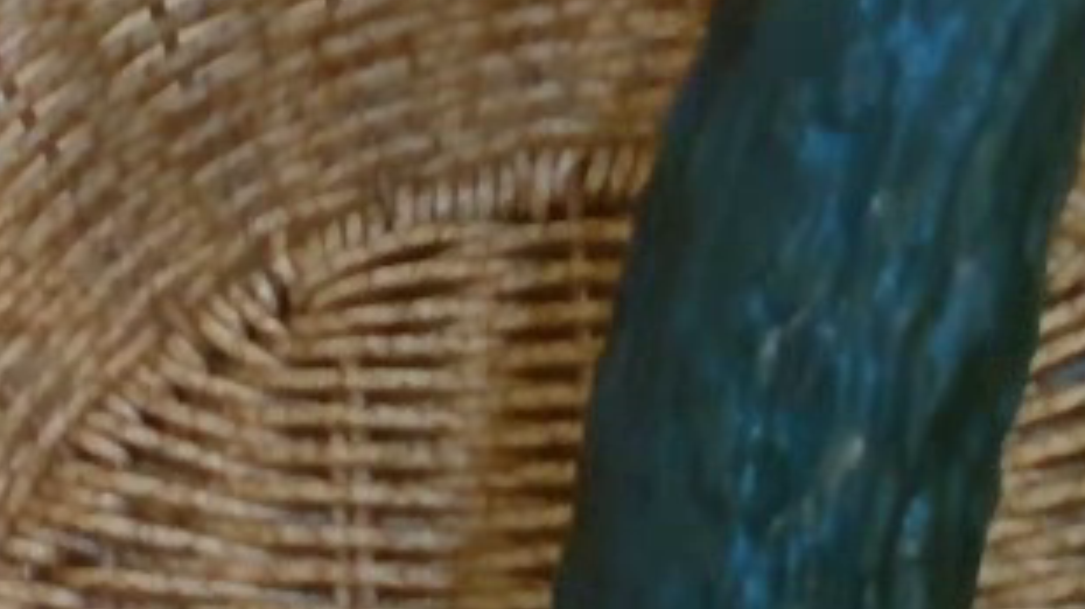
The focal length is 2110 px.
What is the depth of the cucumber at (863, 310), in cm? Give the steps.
Actual size ≈ 3.0 cm
Endpoints: (626, 263), (1034, 345)
Size in pixels = √((1034 - 626)² + (345 - 263)²) = 416 px
Depth = focal length × actual size / size in pixels = 2110 × 3.0 / 416 = 15.2 cm
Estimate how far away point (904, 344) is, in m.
0.15
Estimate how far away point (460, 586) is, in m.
0.24
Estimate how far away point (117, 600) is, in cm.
24.6
